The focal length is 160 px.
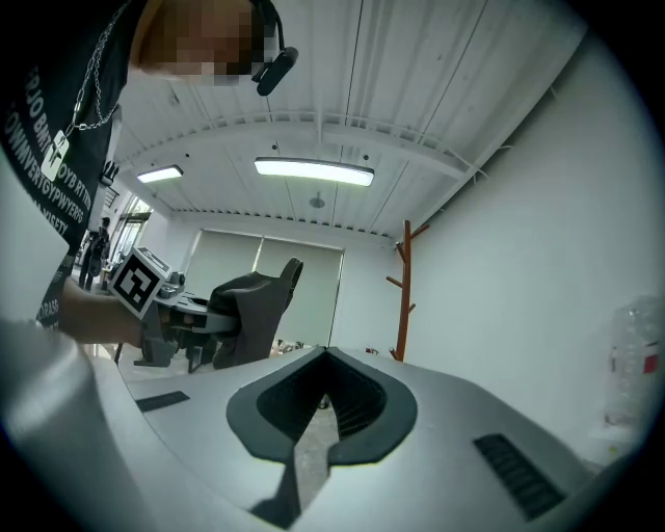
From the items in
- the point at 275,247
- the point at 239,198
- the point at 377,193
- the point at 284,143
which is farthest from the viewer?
the point at 275,247

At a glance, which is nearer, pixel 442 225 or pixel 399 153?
pixel 399 153

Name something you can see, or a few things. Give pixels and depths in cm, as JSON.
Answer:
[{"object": "cap", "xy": [255, 311], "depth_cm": 18.2}]

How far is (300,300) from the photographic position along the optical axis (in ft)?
9.227

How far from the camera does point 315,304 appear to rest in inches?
110.72

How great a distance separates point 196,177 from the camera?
1.865m

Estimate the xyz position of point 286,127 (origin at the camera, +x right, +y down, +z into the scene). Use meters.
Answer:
(-0.419, -1.306, 1.136)

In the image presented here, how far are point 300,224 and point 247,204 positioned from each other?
3.501 ft

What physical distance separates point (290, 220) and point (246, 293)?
3.022 m

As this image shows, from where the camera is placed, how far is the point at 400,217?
7.792 feet

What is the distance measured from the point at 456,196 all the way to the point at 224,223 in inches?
159.91

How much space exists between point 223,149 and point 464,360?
134.15 inches

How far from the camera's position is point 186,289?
2651 mm

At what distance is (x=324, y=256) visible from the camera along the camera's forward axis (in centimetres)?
306.0

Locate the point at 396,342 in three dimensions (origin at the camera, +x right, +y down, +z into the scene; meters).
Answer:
(1.051, 1.204, 2.315)

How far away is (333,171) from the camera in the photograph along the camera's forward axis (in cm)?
133.9

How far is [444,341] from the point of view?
1365 mm

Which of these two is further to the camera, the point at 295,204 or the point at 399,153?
the point at 295,204
